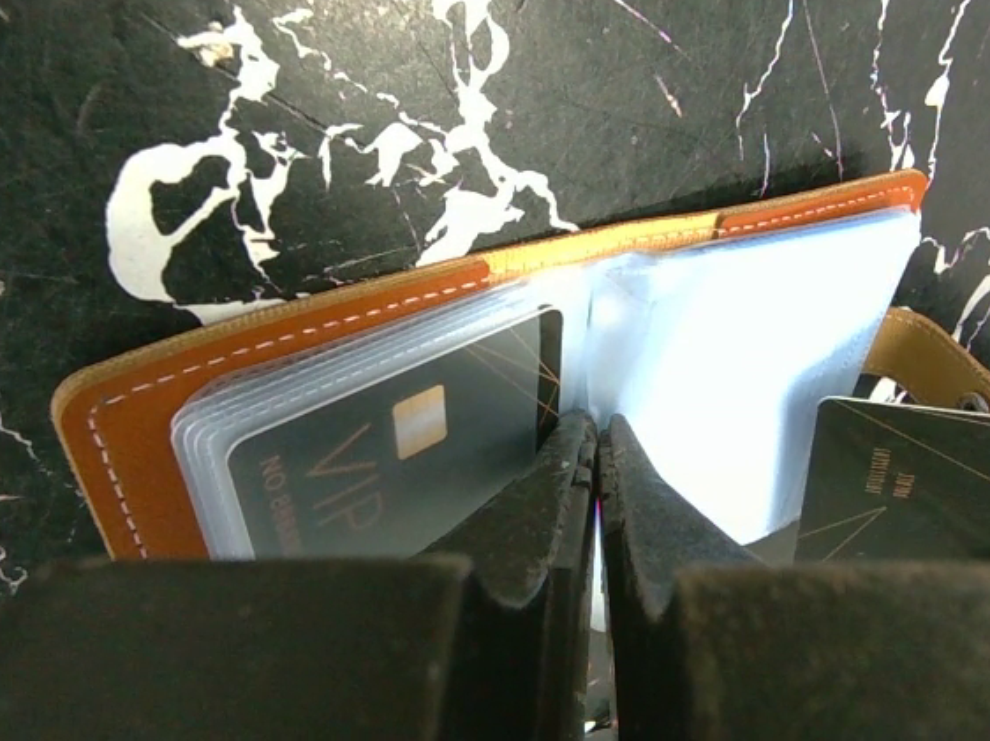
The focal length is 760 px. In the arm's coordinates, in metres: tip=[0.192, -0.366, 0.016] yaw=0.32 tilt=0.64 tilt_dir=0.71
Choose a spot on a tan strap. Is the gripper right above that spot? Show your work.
Tan strap: at (916, 354)
Spot straight below the gripper: (585, 408)
Gap right in the image ≈ 0.086 m
Gap up in the image ≈ -0.015 m (measured parallel to the ground, though from here the point appears above the landing spot)
Image right, in the arm's axes = (cos(yaw), sin(yaw)) = (cos(0.32), sin(0.32)) = (0.949, 0.315)
Image up, in the arm's axes = (-sin(yaw), cos(yaw)) = (-0.315, 0.949)
Move = gap right × image right + gap up × image up = 0.086 × (0.949, 0.315) + (-0.015) × (-0.315, 0.949) = (0.086, 0.013) m
Goal = tip + move = (0.192, -0.366) + (0.086, 0.013) = (0.278, -0.353) m
Distance to move = √(0.086² + 0.013²) = 0.087 m
Lined up (within 0.02 m)? 0.087 ≥ 0.02, so no
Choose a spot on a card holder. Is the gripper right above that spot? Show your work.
Card holder: at (210, 379)
Spot straight below the gripper: (585, 408)
Gap right in the image ≈ -0.059 m
Gap up in the image ≈ 0.041 m
Image right, in the arm's axes = (cos(yaw), sin(yaw)) = (cos(0.32), sin(0.32)) = (0.949, 0.315)
Image up, in the arm's axes = (-sin(yaw), cos(yaw)) = (-0.315, 0.949)
Move = gap right × image right + gap up × image up = -0.059 × (0.949, 0.315) + 0.041 × (-0.315, 0.949) = (-0.069, 0.020) m
Goal = tip + move = (0.192, -0.366) + (-0.069, 0.020) = (0.123, -0.346) m
Distance to move = √((-0.069)² + 0.020²) = 0.072 m
Lined up (within 0.02 m)? 0.072 ≥ 0.02, so no
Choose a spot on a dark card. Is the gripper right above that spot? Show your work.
Dark card: at (362, 477)
Spot straight below the gripper: (585, 408)
Gap right in the image ≈ -0.046 m
Gap up in the image ≈ 0.020 m (measured parallel to the ground, though from here the point appears below the landing spot)
Image right, in the arm's axes = (cos(yaw), sin(yaw)) = (cos(0.32), sin(0.32)) = (0.949, 0.315)
Image up, in the arm's axes = (-sin(yaw), cos(yaw)) = (-0.315, 0.949)
Move = gap right × image right + gap up × image up = -0.046 × (0.949, 0.315) + 0.020 × (-0.315, 0.949) = (-0.050, 0.004) m
Goal = tip + move = (0.192, -0.366) + (-0.050, 0.004) = (0.142, -0.362) m
Distance to move = √((-0.050)² + 0.004²) = 0.050 m
Lined up (within 0.02 m)? 0.050 ≥ 0.02, so no
